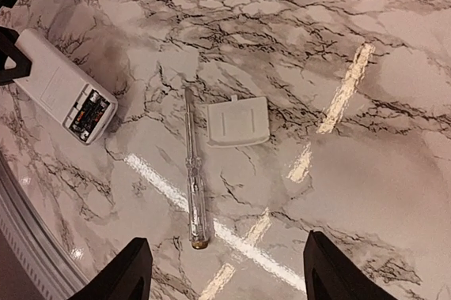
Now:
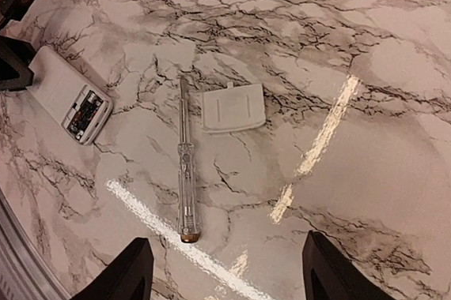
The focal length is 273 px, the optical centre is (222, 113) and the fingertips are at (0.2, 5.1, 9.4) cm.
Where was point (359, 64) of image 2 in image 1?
[367, 76]
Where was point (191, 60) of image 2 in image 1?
[195, 69]
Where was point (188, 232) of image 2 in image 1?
[198, 240]
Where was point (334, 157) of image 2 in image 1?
[335, 173]
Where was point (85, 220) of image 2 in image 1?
[104, 222]
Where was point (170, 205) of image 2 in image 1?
[181, 212]
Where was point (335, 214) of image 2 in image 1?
[334, 227]
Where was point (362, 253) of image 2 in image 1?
[357, 263]
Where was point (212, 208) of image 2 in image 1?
[220, 216]
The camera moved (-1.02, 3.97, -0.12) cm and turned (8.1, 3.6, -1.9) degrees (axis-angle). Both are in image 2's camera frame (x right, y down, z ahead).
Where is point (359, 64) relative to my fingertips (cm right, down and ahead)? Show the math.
Same point in image 1: (367, 76)
Lens distortion: large, but it mostly cancels out here
Corrected for the turn = (367, 76) rotated by (-8.1, -3.6, 1.9) degrees = (345, 120)
Shift in y = 120 - 64 = 56 px
Pixels from centre = 120 - 113 = 7 px
Depth = (focal length * move down - pixels from centre * move ahead) / shift = (273 * 3.97 - 7 * (-0.12)) / 56 = (1083.81 - (-0.84)) / 56 = 1084.65 / 56 = 19.4 cm
Right of the camera: about 10.8 cm
Down from the camera: about -3.8 cm
From the fingertips = (right, down, depth) - fingertips = (10.8, -3.8, 19.4) - (0.2, 5.1, 9.4) = (10.6, -8.9, 10.0) cm
Between the fingers? no
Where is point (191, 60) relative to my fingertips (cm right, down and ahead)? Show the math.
Same point in image 1: (195, 69)
Lens distortion: small
Corrected for the turn = (195, 69) rotated by (-8.1, -3.6, 1.9) degrees = (179, 107)
Shift in y = 107 - 60 = 47 px
Pixels from centre = 107 - 113 = -6 px
Depth = (focal length * move down - pixels from centre * move ahead) / shift = (273 * 3.97 - (-6) * (-0.12)) / 47 = (1083.81 - 0.72) / 47 = 1083.09 / 47 = 23.0 cm
Right of the camera = (x - centre x) * depth / focal length = (191 - 222) * 23.0 / 273 = -2.6 cm
Down from the camera = (y - centre y) * depth / focal length = (60 - 113) * 23.0 / 273 = -4.5 cm
From the fingertips = (right, down, depth) - fingertips = (-2.6, -4.5, 23.0) - (0.2, 5.1, 9.4) = (-2.8, -9.6, 13.6) cm
Between the fingers? no
